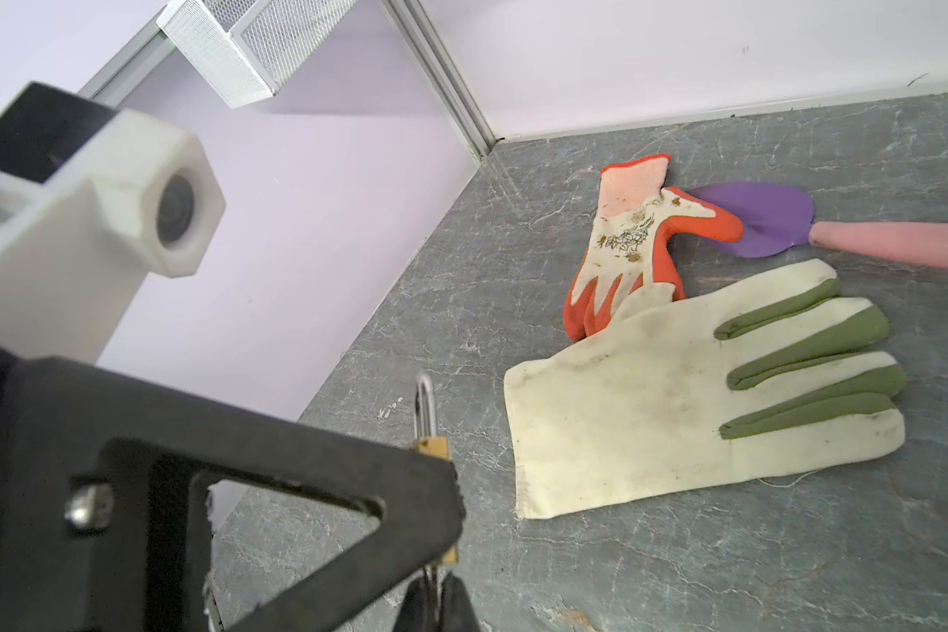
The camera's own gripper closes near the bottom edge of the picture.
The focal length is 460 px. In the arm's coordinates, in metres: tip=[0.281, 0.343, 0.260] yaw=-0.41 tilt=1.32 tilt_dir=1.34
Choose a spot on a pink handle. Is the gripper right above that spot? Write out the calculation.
Pink handle: pixel (905, 246)
Where the gripper would land: (428, 605)
Gap right in the picture: about 0.210 m
Gap up in the picture: about 0.208 m
Picture right, in the arm's axes = (cos(yaw), sin(yaw)) = (cos(-0.41), sin(-0.41)) = (0.917, -0.399)
Picture up, in the arm's axes = (-sin(yaw), cos(yaw)) = (0.399, 0.917)
Move = gap right * picture right + gap up * picture up = 0.210 * (0.917, -0.399) + 0.208 * (0.399, 0.917) = (0.276, 0.107) m
Goal = tip + move = (0.281, 0.343) + (0.276, 0.107) = (0.557, 0.450) m
Distance to move = sqrt(0.276^2 + 0.107^2) = 0.296 m
Lined up (within 0.02 m)? 0.296 >= 0.02, so no
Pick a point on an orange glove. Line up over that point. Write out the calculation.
Orange glove: pixel (629, 246)
Where the gripper would land: (428, 605)
Gap right in the picture: about 0.073 m
Gap up in the picture: about 0.328 m
Picture right, in the arm's axes = (cos(yaw), sin(yaw)) = (cos(-0.41), sin(-0.41)) = (0.917, -0.399)
Picture up, in the arm's axes = (-sin(yaw), cos(yaw)) = (0.399, 0.917)
Move = gap right * picture right + gap up * picture up = 0.073 * (0.917, -0.399) + 0.328 * (0.399, 0.917) = (0.198, 0.272) m
Goal = tip + move = (0.281, 0.343) + (0.198, 0.272) = (0.479, 0.615) m
Distance to move = sqrt(0.198^2 + 0.272^2) = 0.336 m
Already lined up (within 0.02 m)? 0.336 >= 0.02, so no
